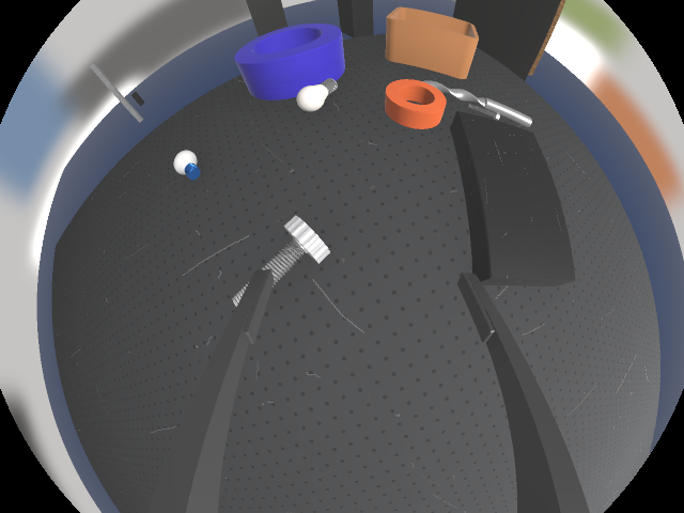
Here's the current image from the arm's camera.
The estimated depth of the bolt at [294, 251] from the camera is 12 cm.
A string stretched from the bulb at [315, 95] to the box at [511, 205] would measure 17 cm.
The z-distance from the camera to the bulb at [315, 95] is 16 cm.
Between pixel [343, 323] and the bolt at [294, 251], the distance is 5 cm.
